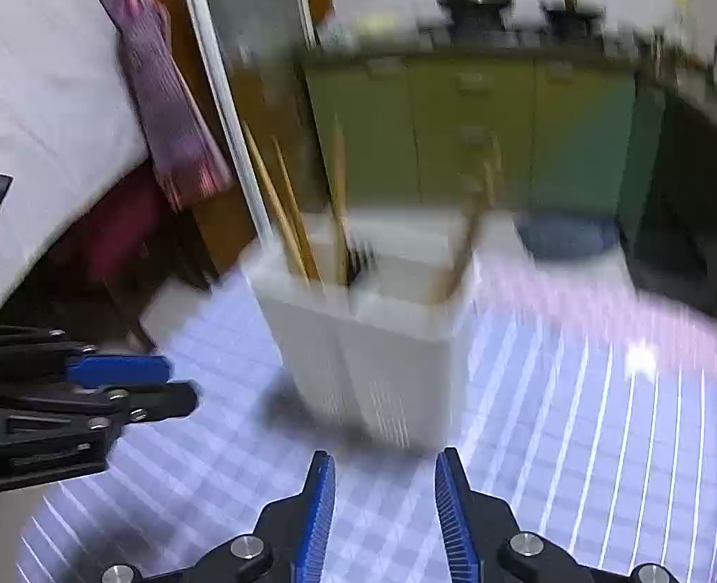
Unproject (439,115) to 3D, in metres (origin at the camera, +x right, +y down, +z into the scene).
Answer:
(0.303, -0.700, 1.575)

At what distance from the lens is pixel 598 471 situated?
0.283 meters

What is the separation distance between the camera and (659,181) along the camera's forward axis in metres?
1.152

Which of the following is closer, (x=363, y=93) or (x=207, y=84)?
(x=207, y=84)

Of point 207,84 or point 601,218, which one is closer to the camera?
point 207,84

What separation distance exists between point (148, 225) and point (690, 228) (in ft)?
5.729

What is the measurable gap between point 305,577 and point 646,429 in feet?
1.161

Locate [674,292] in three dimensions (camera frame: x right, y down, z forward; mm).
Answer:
(961, -39, 1061)

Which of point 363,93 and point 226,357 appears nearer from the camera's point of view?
point 226,357

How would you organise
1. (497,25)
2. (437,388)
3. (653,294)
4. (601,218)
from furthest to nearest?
(601,218) > (497,25) > (653,294) > (437,388)

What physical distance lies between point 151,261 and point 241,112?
0.643 m

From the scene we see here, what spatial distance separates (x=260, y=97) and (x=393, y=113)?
54.8cm

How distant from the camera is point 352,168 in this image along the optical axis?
1.842 metres

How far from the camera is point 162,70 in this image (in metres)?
1.017

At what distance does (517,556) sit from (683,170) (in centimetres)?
135.1

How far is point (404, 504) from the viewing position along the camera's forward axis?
0.971ft

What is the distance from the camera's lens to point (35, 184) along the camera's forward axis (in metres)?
0.827

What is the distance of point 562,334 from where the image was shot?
39.6 centimetres

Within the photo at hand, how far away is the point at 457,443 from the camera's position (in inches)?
12.92

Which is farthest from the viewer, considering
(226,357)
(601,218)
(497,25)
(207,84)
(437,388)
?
(601,218)

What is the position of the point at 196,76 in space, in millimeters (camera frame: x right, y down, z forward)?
(-473, -647, 1091)

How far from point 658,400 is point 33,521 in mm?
653

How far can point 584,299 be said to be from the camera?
430 mm
